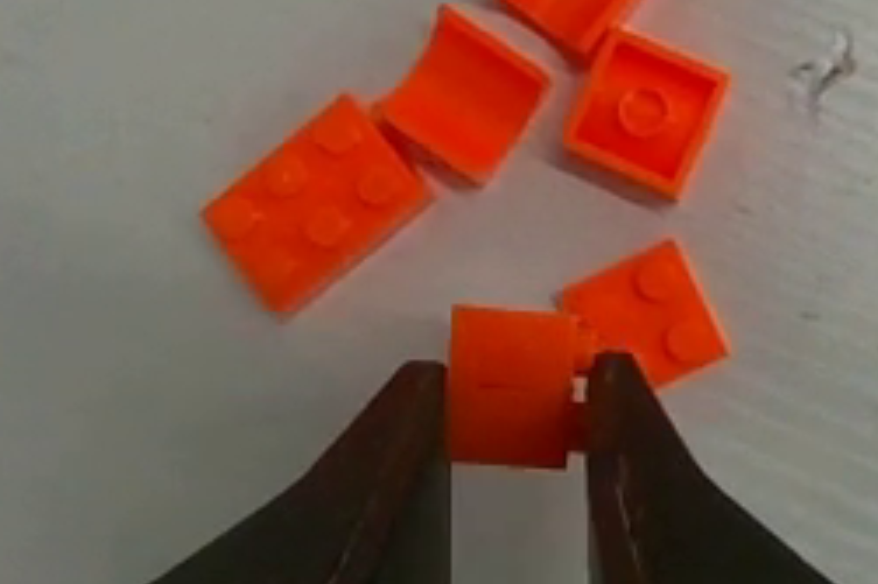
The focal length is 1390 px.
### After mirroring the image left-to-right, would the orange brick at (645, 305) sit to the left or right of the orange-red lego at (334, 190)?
left

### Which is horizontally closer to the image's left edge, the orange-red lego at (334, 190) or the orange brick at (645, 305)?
the orange-red lego

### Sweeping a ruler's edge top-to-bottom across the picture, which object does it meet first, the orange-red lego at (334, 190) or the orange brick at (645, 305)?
the orange-red lego

